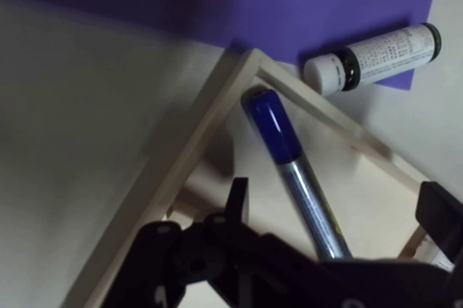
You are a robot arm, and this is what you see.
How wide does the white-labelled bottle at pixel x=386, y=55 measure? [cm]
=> 2.3 centimetres.
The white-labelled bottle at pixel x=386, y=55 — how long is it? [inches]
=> 3.2 inches.
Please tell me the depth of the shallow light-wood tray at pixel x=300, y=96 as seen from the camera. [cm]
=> 17.4 centimetres.
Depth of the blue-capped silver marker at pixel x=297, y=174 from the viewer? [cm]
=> 17.6 centimetres.
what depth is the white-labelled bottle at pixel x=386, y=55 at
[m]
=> 0.170 metres.
